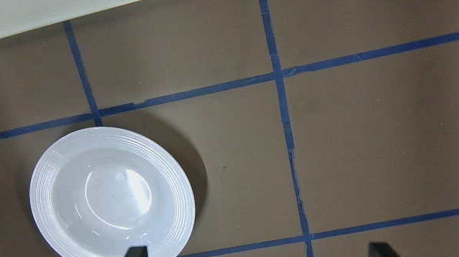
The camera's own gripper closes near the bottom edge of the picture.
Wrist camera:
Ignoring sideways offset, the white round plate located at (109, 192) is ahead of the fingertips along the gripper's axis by 33.5 centimetres.
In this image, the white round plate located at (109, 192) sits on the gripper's left.
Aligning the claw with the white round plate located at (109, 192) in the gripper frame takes 18.0 centimetres to the left and 7.8 centimetres down.
